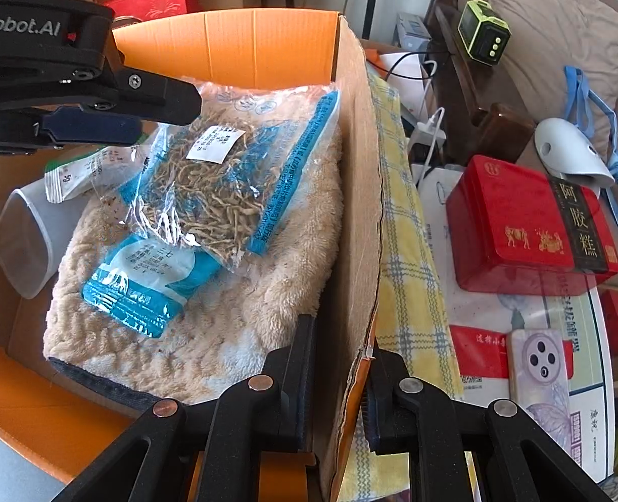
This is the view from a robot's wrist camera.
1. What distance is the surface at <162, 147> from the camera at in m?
0.165
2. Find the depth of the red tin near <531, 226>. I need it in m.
0.227
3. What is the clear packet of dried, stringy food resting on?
A fluffy beige cloth
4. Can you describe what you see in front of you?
I see an open orange cardboard box holding a fluffy beige cloth, a clear packet of dried food, a small blue packet and a white cup, with a checked cloth, a red box and a phone to its right.
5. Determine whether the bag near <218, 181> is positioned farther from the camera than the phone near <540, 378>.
no
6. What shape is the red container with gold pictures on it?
Rectangular, with rounded corners
